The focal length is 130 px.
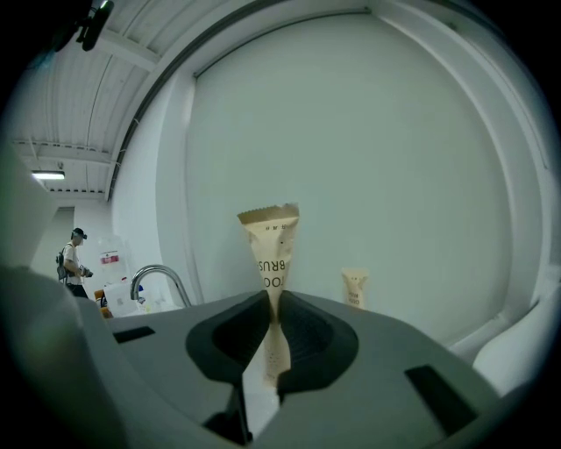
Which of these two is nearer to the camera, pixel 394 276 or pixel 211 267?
pixel 394 276

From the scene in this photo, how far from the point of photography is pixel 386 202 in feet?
1.00

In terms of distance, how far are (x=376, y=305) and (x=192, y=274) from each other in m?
0.77

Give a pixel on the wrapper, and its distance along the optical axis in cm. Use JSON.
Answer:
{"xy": [274, 250], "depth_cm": 10.3}

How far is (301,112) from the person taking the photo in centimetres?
37.9

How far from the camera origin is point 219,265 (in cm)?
51.6

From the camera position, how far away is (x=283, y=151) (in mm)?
406

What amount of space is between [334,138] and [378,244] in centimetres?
33.7

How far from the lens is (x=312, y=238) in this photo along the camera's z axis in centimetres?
38.2

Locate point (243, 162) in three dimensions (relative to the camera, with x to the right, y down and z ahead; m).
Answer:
(-0.135, -0.239, 0.464)

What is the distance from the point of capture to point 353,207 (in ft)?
1.11

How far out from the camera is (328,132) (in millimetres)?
353

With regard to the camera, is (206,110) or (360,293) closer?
(360,293)

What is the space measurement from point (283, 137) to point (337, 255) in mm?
422

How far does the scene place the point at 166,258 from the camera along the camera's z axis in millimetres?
477

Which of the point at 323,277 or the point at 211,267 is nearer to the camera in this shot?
the point at 323,277

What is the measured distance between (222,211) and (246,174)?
6.90 inches

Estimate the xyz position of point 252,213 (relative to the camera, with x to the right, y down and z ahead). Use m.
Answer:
(-0.022, -0.010, 0.109)
